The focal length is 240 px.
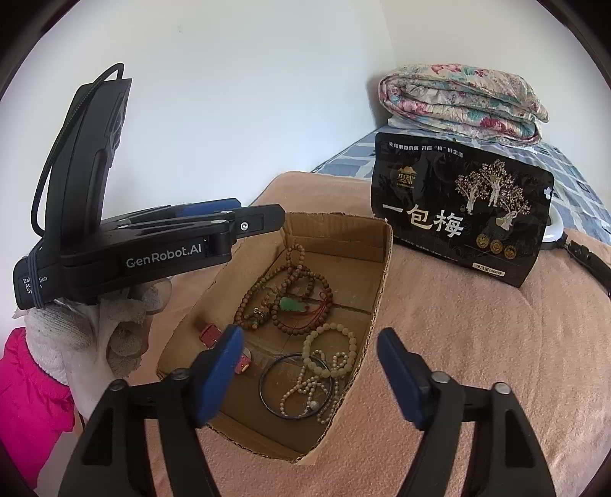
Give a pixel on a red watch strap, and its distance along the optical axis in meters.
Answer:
(209, 331), 0.198 meters

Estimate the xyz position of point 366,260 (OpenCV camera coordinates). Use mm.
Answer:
(79, -7, 302)

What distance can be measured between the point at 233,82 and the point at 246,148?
0.157 metres

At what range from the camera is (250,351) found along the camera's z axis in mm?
241

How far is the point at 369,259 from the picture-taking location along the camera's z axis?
30.0 centimetres

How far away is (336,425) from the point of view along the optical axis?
17.1 cm

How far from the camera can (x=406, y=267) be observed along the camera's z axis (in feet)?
0.934

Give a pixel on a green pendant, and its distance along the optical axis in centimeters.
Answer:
(292, 305), 27.1 centimeters

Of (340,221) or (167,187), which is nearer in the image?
(340,221)

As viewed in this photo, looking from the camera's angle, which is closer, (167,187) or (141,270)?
(141,270)

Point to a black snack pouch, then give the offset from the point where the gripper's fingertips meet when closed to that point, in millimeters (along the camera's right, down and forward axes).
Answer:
[458, 207], offset (179, -105, 102)

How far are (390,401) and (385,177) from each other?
10.17 inches

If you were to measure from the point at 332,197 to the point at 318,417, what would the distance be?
0.384 metres

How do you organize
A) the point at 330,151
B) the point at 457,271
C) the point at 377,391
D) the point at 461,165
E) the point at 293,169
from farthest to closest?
the point at 330,151 → the point at 293,169 → the point at 457,271 → the point at 461,165 → the point at 377,391

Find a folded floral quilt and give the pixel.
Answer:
(458, 103)

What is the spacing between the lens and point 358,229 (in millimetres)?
286

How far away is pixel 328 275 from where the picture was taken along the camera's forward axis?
29.9 cm

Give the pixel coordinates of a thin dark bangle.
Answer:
(285, 390)

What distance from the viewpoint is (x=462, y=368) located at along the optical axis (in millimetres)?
173

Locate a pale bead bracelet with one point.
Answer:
(330,350)

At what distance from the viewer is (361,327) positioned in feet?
0.770

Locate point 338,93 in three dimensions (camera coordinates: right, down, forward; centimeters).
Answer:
(10.7, -57.5, 62.9)

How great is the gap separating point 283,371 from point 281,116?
54.7 centimetres
